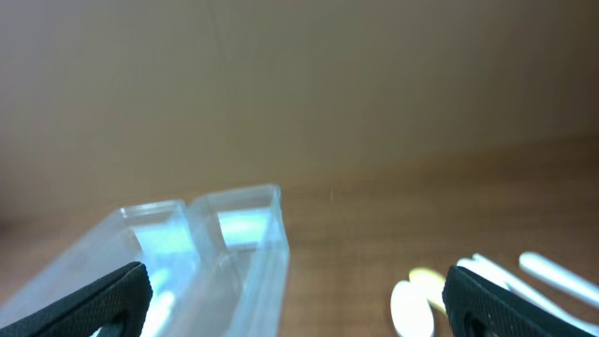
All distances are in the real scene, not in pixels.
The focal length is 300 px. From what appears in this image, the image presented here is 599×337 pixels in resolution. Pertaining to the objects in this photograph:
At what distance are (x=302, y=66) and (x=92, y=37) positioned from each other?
1.350 feet

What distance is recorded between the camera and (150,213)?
0.453 metres

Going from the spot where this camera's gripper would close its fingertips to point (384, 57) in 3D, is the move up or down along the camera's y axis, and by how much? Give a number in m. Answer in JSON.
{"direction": "up", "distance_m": 0.229}

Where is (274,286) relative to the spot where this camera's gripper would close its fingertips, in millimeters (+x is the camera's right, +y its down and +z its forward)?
(-26, 107, 265)

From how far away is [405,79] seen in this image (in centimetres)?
54.6

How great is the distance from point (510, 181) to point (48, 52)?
88.1cm

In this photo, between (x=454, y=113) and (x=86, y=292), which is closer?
(x=86, y=292)

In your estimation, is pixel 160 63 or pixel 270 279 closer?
pixel 270 279

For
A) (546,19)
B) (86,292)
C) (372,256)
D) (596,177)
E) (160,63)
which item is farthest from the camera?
(160,63)

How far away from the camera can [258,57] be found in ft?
1.836

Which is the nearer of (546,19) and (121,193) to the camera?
(546,19)

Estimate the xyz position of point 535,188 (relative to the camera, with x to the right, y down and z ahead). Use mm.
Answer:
(345, 30, 434)

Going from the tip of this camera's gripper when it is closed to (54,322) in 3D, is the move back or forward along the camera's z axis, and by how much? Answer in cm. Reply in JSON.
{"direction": "back", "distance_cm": 3.6}

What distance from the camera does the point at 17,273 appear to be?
547 millimetres

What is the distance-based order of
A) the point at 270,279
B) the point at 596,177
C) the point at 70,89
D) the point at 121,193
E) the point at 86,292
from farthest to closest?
1. the point at 121,193
2. the point at 70,89
3. the point at 596,177
4. the point at 270,279
5. the point at 86,292

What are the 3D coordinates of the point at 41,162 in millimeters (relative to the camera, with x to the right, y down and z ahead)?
(-627, -13, 739)

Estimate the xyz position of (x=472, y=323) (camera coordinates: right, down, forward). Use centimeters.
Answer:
(4.8, 4.2, 8.1)

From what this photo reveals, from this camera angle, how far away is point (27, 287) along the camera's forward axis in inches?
13.39

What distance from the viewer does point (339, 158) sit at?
2.081ft

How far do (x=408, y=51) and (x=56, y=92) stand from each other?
0.723 metres

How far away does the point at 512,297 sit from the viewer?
7.1 centimetres

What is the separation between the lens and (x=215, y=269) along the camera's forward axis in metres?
0.432

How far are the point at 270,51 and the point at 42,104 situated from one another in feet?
1.755

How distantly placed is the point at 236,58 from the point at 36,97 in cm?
47.2

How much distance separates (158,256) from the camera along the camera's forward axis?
483mm

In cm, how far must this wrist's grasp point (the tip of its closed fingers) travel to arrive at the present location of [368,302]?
26.7

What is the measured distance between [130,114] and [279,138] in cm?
32.6
